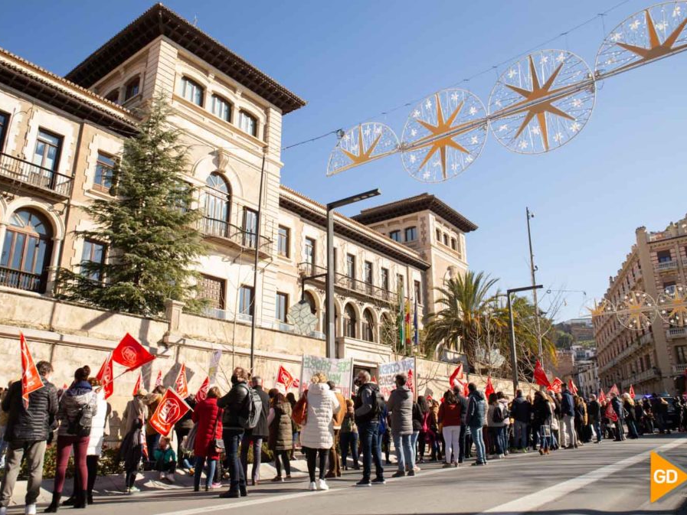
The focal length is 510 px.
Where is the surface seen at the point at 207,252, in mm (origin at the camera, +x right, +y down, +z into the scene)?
(-5335, -208, 19875)

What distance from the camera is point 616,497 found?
238 inches

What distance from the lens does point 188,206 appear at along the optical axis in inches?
782

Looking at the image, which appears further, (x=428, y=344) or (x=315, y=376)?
(x=428, y=344)

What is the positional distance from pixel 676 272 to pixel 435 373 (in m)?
41.4

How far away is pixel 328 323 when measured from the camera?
1419 cm

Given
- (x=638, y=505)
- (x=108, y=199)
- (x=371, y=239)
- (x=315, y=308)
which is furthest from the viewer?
(x=371, y=239)

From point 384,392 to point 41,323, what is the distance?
976 centimetres

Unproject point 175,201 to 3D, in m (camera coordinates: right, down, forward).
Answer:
(-6.18, -2.06, 18.68)

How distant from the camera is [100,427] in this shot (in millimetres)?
7396

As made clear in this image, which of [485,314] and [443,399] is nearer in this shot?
[443,399]

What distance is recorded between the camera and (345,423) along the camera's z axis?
1142 cm

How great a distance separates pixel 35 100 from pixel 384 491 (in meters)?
20.4

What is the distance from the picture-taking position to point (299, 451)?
47.2 feet

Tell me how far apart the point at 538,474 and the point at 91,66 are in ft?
91.7

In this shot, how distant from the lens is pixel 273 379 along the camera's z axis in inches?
688

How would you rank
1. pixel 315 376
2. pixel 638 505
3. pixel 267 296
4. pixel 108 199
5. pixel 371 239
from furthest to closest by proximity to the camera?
pixel 371 239
pixel 267 296
pixel 108 199
pixel 315 376
pixel 638 505

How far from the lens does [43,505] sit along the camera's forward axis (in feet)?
24.1

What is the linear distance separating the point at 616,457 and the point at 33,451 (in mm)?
11061

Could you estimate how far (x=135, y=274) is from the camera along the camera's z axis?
16.9m

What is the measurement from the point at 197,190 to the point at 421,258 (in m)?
25.7

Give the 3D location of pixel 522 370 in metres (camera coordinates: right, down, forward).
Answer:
(13.57, 8.60, 39.17)

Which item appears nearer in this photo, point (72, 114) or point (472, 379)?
point (72, 114)
